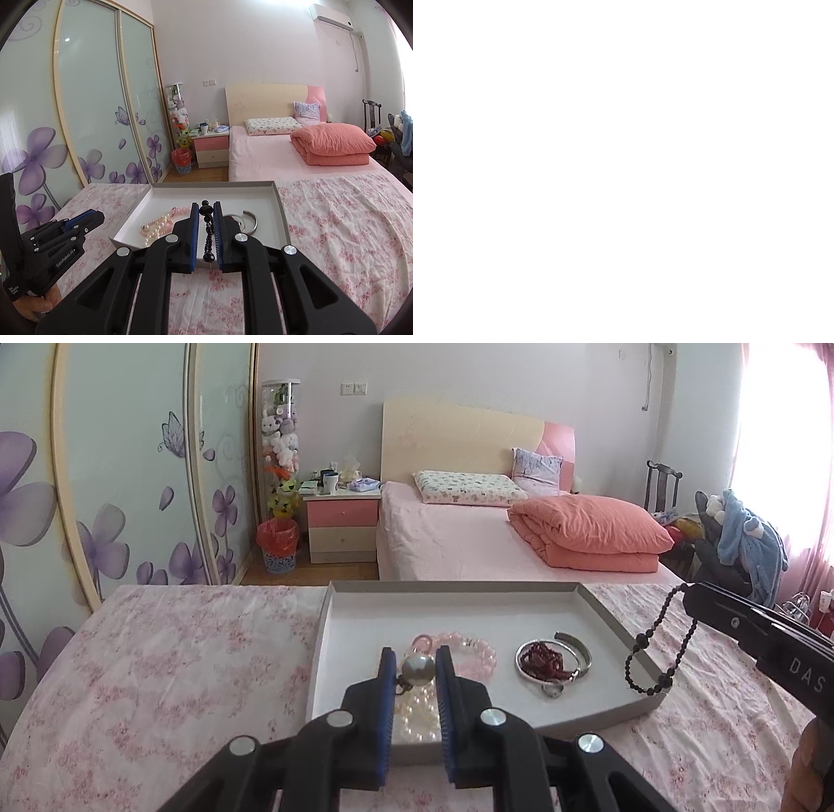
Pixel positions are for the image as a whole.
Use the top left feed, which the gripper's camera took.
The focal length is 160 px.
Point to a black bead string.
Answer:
(208, 232)

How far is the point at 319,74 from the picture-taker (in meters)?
1.56

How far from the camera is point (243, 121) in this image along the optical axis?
6.611 feet

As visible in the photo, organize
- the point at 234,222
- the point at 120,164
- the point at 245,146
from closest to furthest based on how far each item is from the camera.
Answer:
the point at 234,222
the point at 120,164
the point at 245,146

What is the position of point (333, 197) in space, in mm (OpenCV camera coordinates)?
(308, 72, 289)

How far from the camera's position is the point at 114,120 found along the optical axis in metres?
1.18

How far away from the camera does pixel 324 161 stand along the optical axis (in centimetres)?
91.1

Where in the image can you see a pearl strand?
[154,228]

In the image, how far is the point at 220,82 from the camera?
189.9cm

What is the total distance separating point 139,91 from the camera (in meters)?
1.50

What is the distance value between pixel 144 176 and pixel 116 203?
127.6 centimetres

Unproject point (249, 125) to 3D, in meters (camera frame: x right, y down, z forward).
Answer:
(0.496, -0.485, 1.752)

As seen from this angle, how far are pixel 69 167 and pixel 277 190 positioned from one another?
1052 mm

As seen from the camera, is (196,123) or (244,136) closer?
(244,136)

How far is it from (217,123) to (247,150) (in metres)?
0.82

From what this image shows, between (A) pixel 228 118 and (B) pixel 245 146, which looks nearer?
(B) pixel 245 146

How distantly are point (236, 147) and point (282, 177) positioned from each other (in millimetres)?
614

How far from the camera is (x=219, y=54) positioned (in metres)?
1.72

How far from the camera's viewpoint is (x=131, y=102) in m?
1.35
